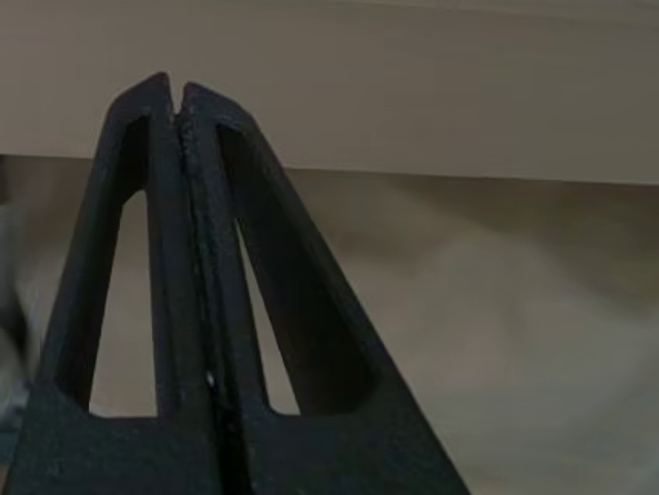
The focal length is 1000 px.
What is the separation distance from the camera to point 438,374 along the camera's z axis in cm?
73.9

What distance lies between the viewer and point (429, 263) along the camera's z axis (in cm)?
71.1

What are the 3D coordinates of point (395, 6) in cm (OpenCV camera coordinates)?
(2.4, -9.0, 38.5)

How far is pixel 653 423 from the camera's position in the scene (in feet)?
2.605

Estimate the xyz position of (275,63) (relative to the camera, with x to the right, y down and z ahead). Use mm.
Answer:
(-21, -72, 394)

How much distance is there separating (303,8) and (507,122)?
0.114m

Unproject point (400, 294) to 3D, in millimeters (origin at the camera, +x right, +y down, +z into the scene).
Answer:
(44, 30, 712)

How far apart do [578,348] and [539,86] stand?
35.2cm

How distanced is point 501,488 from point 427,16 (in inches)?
19.21

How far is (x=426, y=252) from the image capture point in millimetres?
711

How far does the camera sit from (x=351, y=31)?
0.389m

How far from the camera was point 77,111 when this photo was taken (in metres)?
0.391

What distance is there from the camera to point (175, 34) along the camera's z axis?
0.372 m

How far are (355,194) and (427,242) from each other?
2.25 inches

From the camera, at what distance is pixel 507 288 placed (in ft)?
2.359

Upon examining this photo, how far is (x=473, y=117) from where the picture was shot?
1.443 ft
